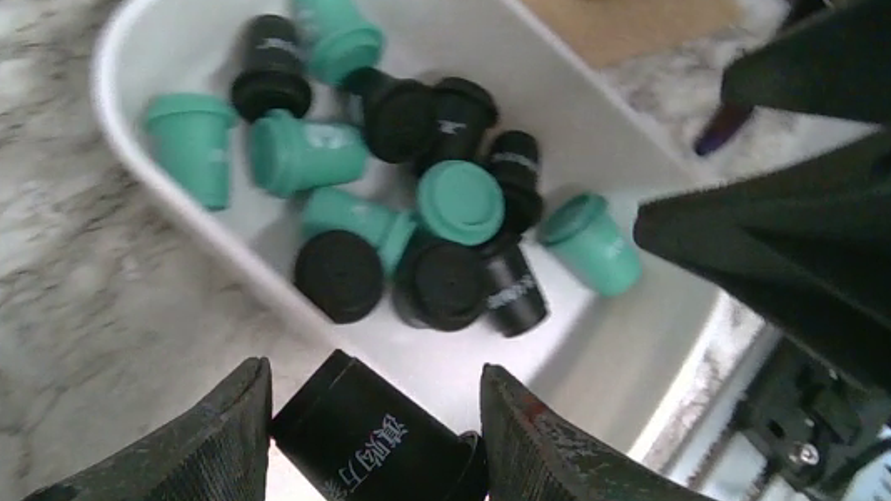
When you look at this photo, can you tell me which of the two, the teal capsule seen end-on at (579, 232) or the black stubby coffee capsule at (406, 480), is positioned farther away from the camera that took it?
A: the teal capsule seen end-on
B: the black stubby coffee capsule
A

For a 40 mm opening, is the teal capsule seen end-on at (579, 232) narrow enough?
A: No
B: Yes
B

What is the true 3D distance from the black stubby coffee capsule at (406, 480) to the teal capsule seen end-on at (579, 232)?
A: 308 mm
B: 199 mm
B

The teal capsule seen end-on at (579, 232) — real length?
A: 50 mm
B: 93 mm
A

